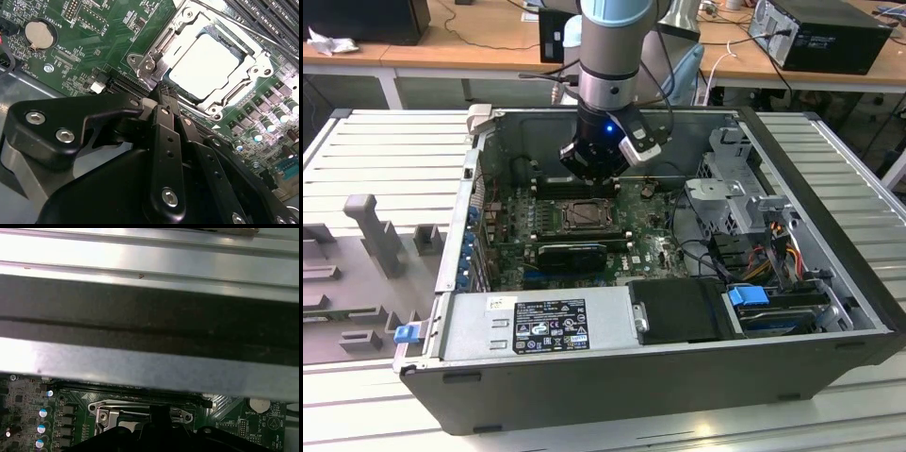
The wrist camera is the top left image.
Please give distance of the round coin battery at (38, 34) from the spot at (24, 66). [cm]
Best guess: 3.6 cm.

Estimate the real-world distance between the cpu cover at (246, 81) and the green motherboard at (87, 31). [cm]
~13.0 cm

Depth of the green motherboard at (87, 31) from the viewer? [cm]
Its depth is about 15.0 cm.

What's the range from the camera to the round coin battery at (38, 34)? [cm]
Estimated at 14.6 cm.

